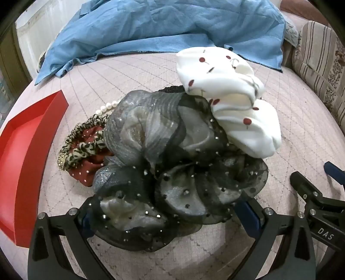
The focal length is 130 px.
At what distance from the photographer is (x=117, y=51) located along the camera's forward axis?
32.0 centimetres

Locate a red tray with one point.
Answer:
(27, 155)

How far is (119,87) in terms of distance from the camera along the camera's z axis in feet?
0.631

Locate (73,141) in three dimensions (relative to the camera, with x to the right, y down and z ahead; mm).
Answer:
(-83, -3, 91)

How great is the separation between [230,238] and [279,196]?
0.064 meters

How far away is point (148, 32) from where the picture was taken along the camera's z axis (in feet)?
0.961

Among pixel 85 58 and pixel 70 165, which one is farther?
pixel 85 58

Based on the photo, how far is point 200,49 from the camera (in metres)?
0.061

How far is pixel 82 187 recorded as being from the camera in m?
0.100

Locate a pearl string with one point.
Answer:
(105, 108)

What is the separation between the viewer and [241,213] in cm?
7.5

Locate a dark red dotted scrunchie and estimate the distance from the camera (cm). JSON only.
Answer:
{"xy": [86, 172], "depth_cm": 7.2}

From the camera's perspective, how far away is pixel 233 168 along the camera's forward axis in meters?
0.053

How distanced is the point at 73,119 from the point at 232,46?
1.584 ft

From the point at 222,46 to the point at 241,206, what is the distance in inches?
18.06

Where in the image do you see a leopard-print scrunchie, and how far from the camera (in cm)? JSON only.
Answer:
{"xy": [82, 144], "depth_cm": 7.3}

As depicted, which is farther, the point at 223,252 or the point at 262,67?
the point at 262,67

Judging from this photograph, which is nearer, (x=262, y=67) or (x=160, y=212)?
(x=160, y=212)

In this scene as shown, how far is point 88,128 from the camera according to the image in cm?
9.4

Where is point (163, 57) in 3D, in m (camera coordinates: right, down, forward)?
(-0.019, -0.207, 0.267)

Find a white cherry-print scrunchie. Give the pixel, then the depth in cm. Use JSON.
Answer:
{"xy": [233, 90], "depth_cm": 4.7}

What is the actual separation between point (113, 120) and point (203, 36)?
1.411 ft

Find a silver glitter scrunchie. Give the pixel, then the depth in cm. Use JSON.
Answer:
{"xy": [138, 126], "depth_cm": 5.6}
